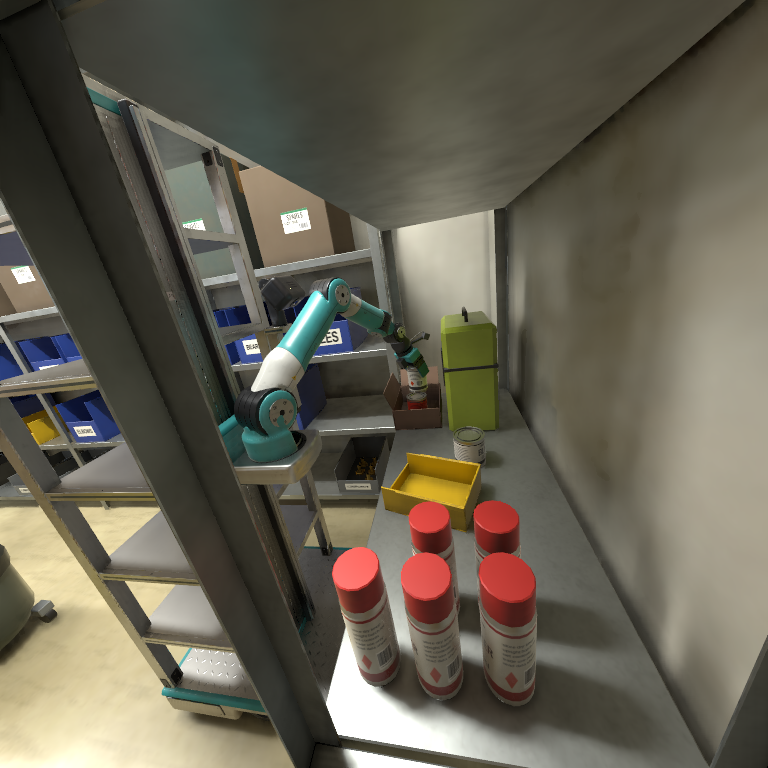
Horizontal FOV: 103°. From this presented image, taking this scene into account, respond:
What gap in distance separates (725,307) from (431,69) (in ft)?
1.083

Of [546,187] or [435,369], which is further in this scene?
[435,369]

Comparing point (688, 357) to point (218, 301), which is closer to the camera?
point (688, 357)

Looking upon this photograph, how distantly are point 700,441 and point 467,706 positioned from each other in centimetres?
43.2

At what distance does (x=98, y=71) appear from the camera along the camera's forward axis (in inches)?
7.49

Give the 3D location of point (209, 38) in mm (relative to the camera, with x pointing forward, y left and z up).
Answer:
(180, 103, 205)

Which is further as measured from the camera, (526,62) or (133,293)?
(526,62)

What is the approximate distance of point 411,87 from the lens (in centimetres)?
26.2

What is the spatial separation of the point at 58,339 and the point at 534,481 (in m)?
2.426

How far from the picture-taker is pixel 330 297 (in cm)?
78.3

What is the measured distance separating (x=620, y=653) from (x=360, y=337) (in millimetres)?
1369

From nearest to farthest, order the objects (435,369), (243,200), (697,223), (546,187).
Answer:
(697,223) → (546,187) → (435,369) → (243,200)

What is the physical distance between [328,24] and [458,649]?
2.002 feet

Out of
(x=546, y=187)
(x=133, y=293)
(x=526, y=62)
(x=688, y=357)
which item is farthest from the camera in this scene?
(x=546, y=187)

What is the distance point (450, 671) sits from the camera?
38.5 cm

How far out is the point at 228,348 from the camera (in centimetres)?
153.3

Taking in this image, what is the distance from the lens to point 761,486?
0.257 meters

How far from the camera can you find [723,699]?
1.036 feet

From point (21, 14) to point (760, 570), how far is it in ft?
2.047

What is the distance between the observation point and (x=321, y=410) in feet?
6.050

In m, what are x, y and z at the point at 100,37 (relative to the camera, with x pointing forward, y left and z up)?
(0.167, 0.157, 0.192)

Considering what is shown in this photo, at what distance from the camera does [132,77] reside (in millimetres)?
200

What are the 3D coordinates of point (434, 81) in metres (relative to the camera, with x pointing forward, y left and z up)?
(0.259, -0.043, 0.259)
